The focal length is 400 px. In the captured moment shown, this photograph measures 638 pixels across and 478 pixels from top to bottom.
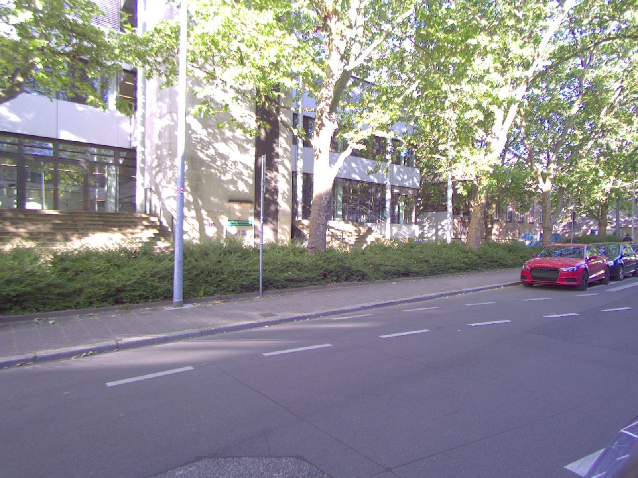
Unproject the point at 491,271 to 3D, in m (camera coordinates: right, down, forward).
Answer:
(7.10, 1.26, 16.38)

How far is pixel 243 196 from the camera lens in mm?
18123

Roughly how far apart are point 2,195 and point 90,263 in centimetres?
1631

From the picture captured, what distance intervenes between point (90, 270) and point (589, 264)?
13.6m

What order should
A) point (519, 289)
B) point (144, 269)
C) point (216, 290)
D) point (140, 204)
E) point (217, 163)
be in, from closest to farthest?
point (144, 269), point (216, 290), point (519, 289), point (140, 204), point (217, 163)

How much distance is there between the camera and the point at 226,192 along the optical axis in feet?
57.7

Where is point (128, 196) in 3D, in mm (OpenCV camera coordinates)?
(-10350, -2246, 21434)

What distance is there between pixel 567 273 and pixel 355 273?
6.41m

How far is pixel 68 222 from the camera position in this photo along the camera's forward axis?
1352 centimetres

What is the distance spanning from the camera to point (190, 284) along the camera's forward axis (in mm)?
8710

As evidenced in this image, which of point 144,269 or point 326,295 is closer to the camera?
point 144,269

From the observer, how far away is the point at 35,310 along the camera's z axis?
669 cm

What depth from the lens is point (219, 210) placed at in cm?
1737

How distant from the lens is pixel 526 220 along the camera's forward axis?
54830mm

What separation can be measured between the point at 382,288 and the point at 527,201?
136 ft

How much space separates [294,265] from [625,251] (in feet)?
45.0

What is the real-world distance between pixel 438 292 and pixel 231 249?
569cm

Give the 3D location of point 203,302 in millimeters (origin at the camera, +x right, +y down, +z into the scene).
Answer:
(-2438, 1289, 8359)

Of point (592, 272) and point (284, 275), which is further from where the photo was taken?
point (592, 272)

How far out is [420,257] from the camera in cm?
1442

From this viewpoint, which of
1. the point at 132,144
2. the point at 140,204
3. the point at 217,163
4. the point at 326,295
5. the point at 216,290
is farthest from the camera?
the point at 132,144

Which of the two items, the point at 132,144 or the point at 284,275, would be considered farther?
the point at 132,144

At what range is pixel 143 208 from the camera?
53.3 ft
